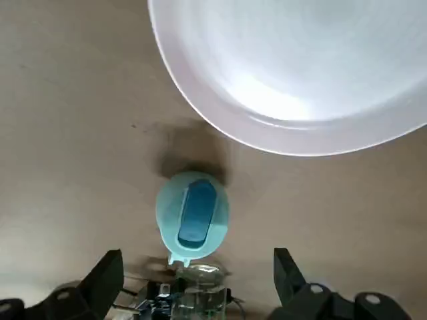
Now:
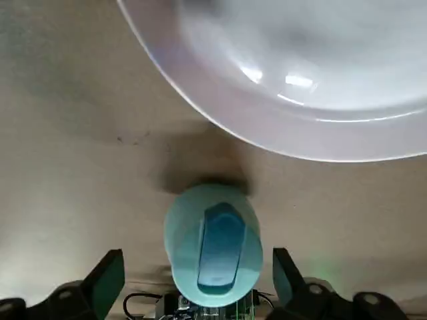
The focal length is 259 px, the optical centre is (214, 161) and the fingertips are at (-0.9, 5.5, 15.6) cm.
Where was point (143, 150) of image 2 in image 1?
[149, 137]
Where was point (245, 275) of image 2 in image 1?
[213, 236]
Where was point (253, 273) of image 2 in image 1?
[219, 235]
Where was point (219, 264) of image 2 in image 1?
[196, 222]
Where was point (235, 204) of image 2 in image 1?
[211, 182]
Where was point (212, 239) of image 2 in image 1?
[192, 203]
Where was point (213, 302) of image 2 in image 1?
[188, 254]
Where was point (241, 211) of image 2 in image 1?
[215, 188]
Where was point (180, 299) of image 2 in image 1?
[161, 287]
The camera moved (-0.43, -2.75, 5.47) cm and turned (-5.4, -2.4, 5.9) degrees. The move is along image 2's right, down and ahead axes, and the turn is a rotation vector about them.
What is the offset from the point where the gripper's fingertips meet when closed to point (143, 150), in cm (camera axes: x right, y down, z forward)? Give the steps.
Match in image 1: (149, 137)
Lens distortion: small
Corrected for the turn = (149, 137) rotated by (5.4, 2.4, -5.9) degrees = (156, 119)
Disparity in y = 119 − 150 = -31 px
Pixels from centre = 119 − 161 = -42 px
Depth = (focal length × move down − pixels from centre × move ahead) ÷ disparity = (259 × (-2.75) − (-42) × 5.47) ÷ (-31) = (-712.25 − (-229.74)) ÷ (-31) = -482.51 ÷ (-31) = 15.6 cm
Right of the camera = (x − centre x) × depth ÷ focal length = (143 − 214) × 15.6 ÷ 259 = -4.3 cm
Down from the camera = (y − centre y) × depth ÷ focal length = (150 − 161) × 15.6 ÷ 259 = -0.7 cm
Offset = (right, down, depth) − fingertips = (-4.3, -0.7, 15.6) − (-0.9, 5.5, 15.6) = (-3.4, -6.2, 0.0) cm
Between the fingers? no
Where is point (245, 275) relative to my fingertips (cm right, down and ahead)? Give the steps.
Match in image 1: (213, 236)
Lens distortion: small
Corrected for the turn = (213, 236) rotated by (5.4, 2.4, -5.9) degrees = (230, 209)
Disparity in y = 209 − 275 = -66 px
Pixels from centre = 209 − 161 = 48 px
Depth = (focal length × move down − pixels from centre × move ahead) ÷ disparity = (259 × (-2.75) − 48 × 5.47) ÷ (-66) = (-712.25 − 262.56) ÷ (-66) = -974.81 ÷ (-66) = 14.8 cm
Right of the camera = (x − centre x) × depth ÷ focal length = (245 − 214) × 14.8 ÷ 259 = 1.8 cm
Down from the camera = (y − centre y) × depth ÷ focal length = (275 − 161) × 14.8 ÷ 259 = 6.5 cm
Offset = (right, down, depth) − fingertips = (1.8, 6.5, 14.8) − (-0.9, 5.5, 15.6) = (2.7, 1.0, -0.8) cm
Between the fingers? maybe
